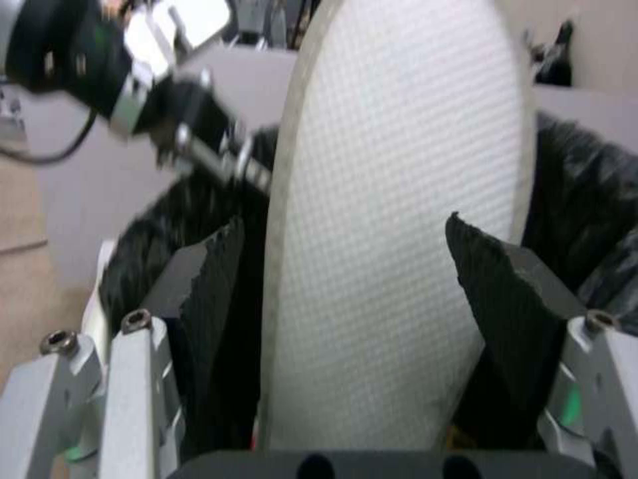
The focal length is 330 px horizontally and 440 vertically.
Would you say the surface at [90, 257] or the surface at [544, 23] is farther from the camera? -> the surface at [544, 23]
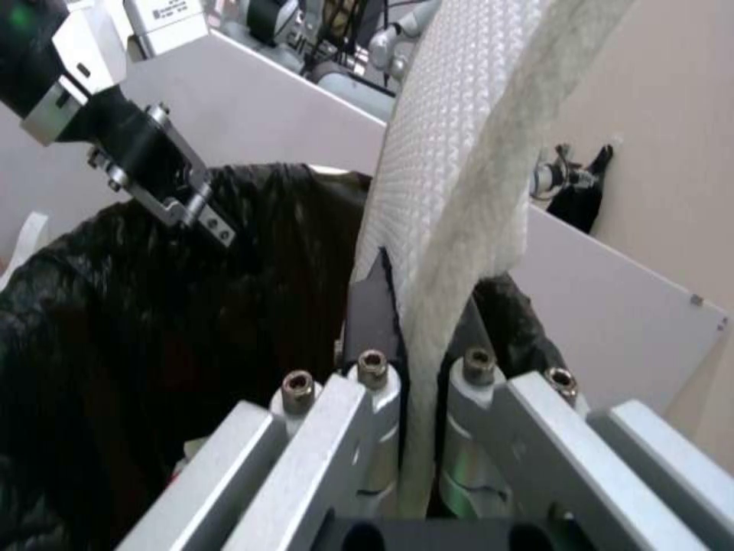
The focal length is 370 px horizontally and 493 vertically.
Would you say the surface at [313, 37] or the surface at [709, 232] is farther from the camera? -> the surface at [313, 37]
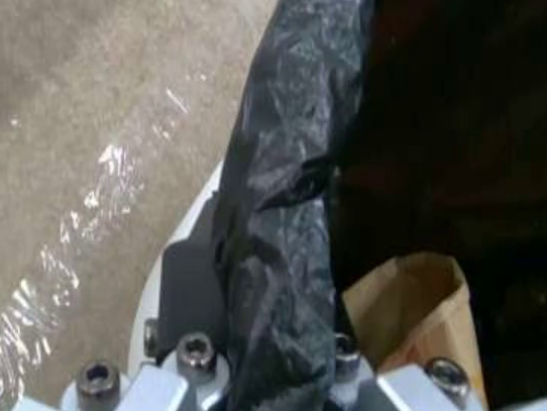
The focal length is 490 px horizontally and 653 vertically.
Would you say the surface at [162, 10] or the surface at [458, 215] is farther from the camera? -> the surface at [162, 10]
